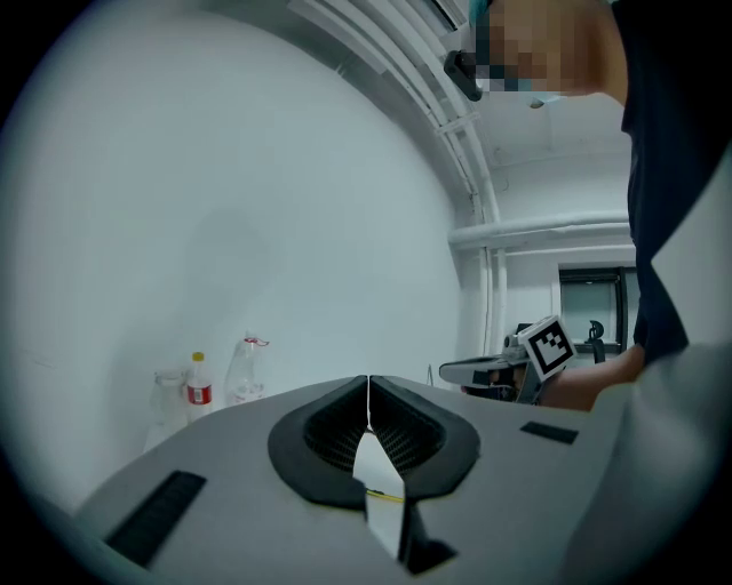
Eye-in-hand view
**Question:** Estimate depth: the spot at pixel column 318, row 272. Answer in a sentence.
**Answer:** From the viewpoint of this photo, the spot at pixel column 318, row 272 is 65.0 centimeters away.

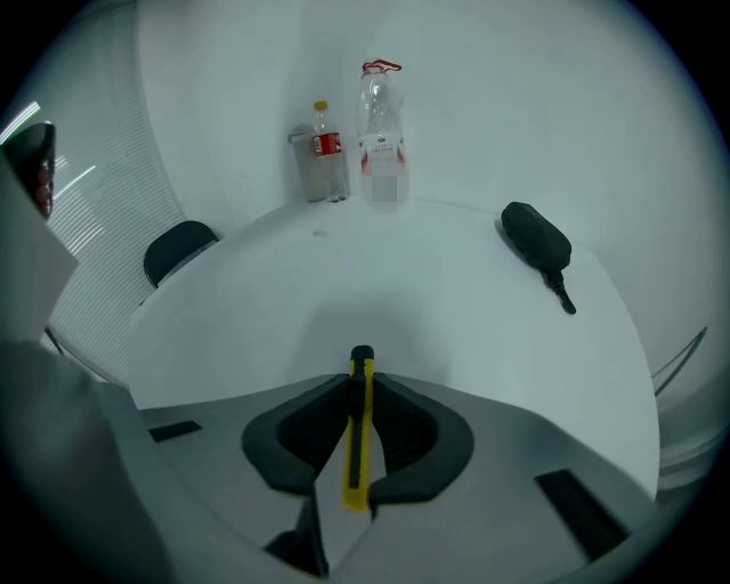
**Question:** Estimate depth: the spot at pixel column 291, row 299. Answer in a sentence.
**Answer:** From the viewpoint of this photo, the spot at pixel column 291, row 299 is 19.9 centimeters away.

